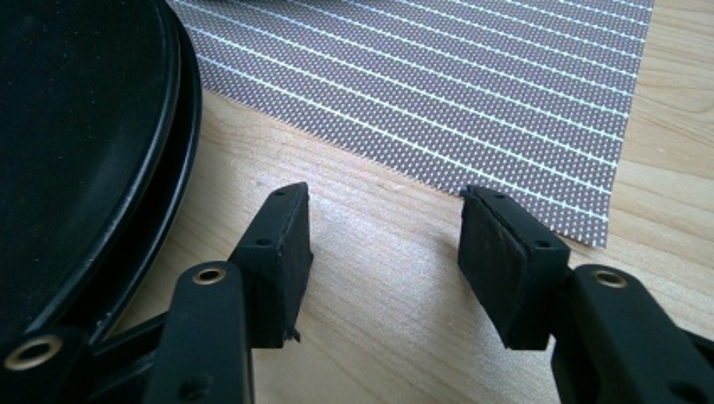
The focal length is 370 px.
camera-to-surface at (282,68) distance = 5.9 inches.
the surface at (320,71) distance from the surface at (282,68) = 0.6 inches.
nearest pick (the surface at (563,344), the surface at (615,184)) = The surface at (563,344).
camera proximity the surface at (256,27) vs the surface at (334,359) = The surface at (334,359).
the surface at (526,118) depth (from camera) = 5.4 inches.
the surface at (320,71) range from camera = 5.8 inches.
